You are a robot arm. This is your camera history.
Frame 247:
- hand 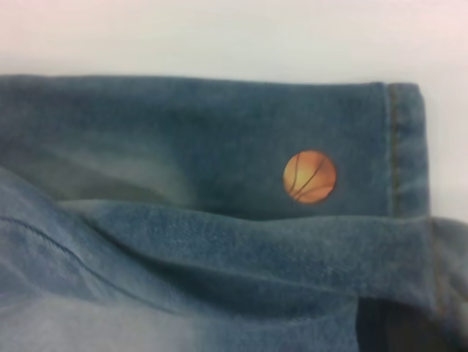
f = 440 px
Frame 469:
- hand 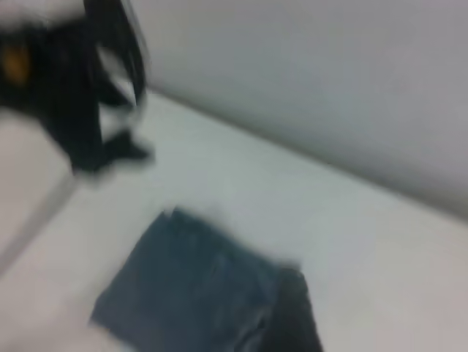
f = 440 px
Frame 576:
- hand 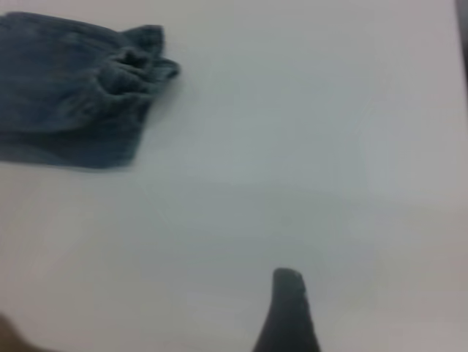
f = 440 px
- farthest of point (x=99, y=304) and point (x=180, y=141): Point (x=180, y=141).
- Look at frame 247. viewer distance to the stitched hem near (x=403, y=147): 24.5cm.
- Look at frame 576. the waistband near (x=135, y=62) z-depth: 50.5cm.
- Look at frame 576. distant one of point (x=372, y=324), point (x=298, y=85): Point (x=298, y=85).
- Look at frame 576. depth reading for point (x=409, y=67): 58.3cm.
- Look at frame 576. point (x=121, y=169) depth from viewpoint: 49.4cm.
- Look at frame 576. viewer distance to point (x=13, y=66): 56.8cm.
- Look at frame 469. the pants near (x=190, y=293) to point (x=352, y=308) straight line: 23.5cm.
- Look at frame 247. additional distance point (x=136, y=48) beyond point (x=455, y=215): 6.8cm.
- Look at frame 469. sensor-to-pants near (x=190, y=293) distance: 66.7cm.
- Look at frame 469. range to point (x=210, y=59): 77.7cm.
